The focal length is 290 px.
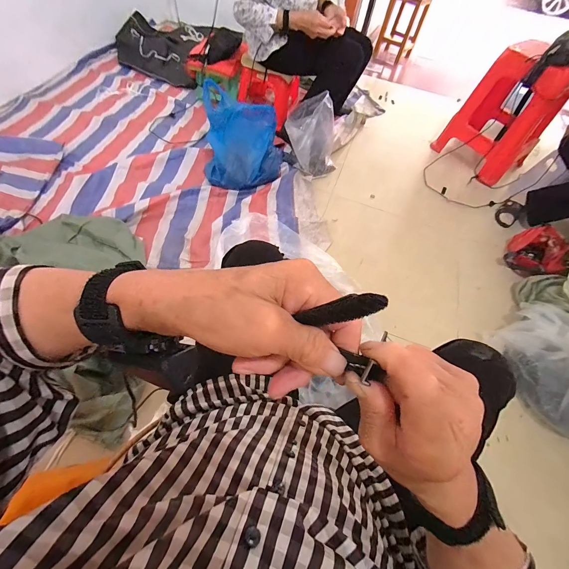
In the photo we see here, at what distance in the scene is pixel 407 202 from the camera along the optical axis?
4.723 ft

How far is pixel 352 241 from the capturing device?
123.0cm

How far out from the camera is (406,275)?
110.8 centimetres

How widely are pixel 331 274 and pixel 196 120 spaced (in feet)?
4.22

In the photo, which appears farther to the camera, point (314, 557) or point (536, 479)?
point (536, 479)

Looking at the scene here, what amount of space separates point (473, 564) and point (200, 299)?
303 millimetres

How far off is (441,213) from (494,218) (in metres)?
0.27

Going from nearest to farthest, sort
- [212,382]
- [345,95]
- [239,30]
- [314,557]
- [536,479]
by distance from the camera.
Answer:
[314,557] → [212,382] → [536,479] → [239,30] → [345,95]

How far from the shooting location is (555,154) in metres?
1.37

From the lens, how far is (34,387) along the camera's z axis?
23.4 centimetres

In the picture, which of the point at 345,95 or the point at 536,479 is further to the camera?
the point at 345,95

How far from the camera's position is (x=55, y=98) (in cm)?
165.7

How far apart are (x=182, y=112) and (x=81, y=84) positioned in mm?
678

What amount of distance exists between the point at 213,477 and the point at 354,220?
119.7 centimetres

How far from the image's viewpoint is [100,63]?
188.7cm

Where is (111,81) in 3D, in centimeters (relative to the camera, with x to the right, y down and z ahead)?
(-106.2, -124.9, 176.9)

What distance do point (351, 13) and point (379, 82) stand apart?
1.529 ft

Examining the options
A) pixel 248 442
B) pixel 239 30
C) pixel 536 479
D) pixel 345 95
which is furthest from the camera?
pixel 345 95

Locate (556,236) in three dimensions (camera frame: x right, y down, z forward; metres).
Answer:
(1.161, -0.203, 1.229)

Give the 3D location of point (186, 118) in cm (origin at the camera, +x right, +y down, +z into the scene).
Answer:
(-55.5, -93.5, 162.3)

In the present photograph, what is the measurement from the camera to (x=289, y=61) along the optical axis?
1.40m

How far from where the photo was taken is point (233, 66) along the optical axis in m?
1.50

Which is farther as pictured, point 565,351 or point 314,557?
point 565,351
